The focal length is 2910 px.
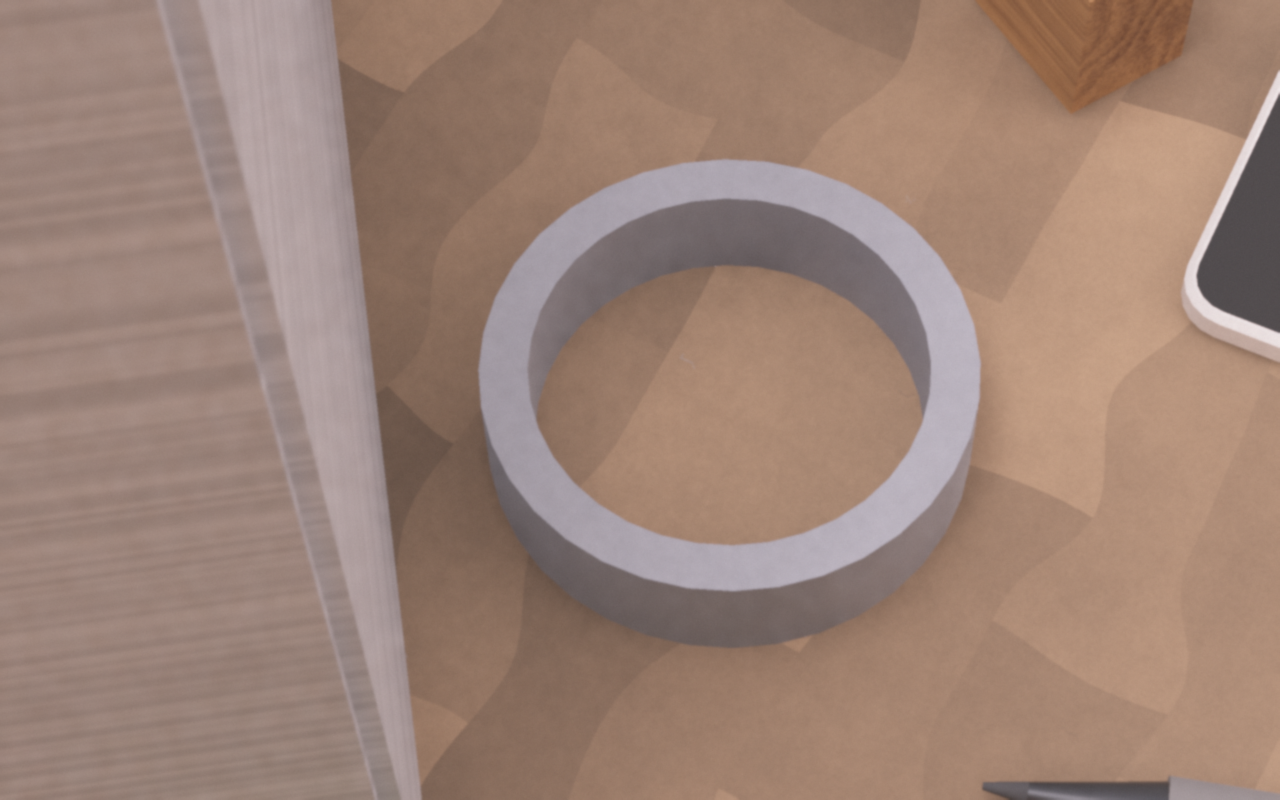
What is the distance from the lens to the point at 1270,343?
568 mm

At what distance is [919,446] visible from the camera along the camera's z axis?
0.539 meters

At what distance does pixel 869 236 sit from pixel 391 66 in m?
0.117

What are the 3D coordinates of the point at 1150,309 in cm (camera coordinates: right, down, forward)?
(10.2, -1.8, 58.0)

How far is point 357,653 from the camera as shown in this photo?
0.412 m

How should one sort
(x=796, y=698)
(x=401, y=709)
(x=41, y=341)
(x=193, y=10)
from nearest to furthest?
(x=193, y=10) → (x=41, y=341) → (x=401, y=709) → (x=796, y=698)

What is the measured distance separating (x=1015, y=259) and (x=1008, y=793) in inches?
4.70

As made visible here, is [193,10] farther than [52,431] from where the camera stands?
No

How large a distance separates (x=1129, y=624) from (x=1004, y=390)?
55 mm

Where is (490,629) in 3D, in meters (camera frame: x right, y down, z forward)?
(-0.028, 0.043, 0.549)

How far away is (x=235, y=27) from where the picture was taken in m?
0.328

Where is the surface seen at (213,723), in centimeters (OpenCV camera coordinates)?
(-6.1, 4.6, 41.7)

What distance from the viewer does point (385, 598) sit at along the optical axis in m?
0.499

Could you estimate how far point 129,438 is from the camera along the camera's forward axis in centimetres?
34.6

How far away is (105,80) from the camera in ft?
0.941

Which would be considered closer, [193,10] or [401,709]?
[193,10]

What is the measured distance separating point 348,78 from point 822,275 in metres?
0.112

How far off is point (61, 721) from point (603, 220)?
0.191 meters

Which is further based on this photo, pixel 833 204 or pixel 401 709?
pixel 833 204

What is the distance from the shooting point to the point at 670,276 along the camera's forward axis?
23.13 inches

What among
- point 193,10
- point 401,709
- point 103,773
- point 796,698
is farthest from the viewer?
point 796,698

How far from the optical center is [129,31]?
281mm

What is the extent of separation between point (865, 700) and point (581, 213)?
110mm
